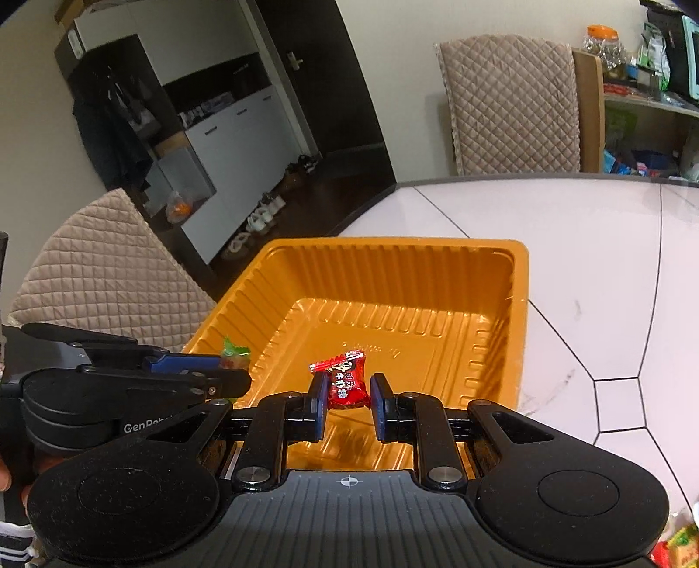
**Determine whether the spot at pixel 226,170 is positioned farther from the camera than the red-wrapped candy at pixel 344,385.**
yep

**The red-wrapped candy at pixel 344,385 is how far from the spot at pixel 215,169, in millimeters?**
I'd say 2263 millimeters.

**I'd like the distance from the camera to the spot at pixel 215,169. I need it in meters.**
That's 1.982 meters.

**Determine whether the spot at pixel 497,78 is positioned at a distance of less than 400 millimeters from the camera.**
nope

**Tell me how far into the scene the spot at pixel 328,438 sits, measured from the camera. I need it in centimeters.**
24.6 centimeters, roughly.

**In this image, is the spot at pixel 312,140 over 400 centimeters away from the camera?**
nope

